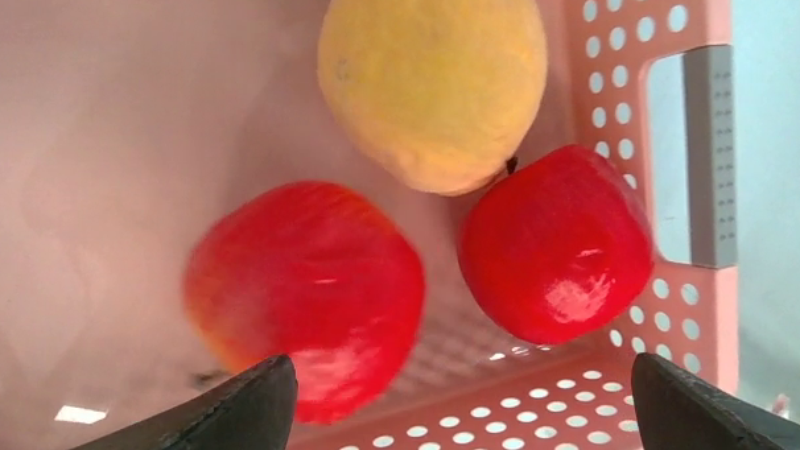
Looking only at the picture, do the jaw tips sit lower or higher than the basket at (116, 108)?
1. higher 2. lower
2
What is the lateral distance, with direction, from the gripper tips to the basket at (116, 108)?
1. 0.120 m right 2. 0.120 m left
2
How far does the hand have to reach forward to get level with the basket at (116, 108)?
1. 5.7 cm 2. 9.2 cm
2
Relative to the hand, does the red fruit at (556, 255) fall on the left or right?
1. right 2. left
1
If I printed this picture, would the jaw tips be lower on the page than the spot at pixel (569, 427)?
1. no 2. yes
1
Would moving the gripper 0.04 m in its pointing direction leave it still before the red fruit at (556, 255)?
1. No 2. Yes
2
